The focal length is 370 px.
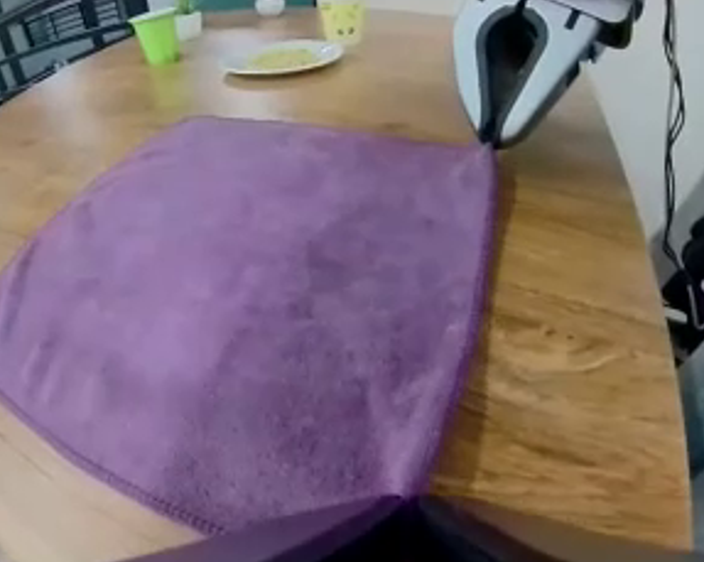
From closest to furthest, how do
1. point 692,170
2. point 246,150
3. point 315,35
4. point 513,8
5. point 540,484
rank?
point 540,484 → point 513,8 → point 246,150 → point 315,35 → point 692,170

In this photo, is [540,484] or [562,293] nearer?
[540,484]

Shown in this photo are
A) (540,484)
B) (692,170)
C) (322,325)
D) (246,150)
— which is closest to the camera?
(540,484)

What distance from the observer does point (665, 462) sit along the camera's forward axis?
0.356ft

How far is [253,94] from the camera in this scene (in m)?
0.378

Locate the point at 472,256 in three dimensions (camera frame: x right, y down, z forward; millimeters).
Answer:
(64, -14, 192)

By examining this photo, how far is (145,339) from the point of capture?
166 millimetres

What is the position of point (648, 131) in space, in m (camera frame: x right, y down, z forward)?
(0.713, -0.391, 0.710)

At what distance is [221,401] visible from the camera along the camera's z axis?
5.63 inches

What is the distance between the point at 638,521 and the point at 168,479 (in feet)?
0.587

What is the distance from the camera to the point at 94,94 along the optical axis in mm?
462

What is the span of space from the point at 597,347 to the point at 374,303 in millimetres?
110

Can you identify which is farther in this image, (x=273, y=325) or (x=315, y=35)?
(x=315, y=35)

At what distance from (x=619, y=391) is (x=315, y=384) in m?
0.134

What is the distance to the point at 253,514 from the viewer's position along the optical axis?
0.113m

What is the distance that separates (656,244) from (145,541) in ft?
4.043

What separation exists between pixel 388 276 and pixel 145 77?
1.725ft

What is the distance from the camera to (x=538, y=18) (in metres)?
0.197

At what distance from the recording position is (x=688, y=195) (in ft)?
2.454

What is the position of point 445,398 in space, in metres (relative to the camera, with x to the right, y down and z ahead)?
(0.037, 0.047, 0.138)

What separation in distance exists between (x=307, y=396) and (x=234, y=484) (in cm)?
4.3

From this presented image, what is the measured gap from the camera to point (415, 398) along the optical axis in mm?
139

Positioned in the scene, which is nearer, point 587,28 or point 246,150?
point 587,28
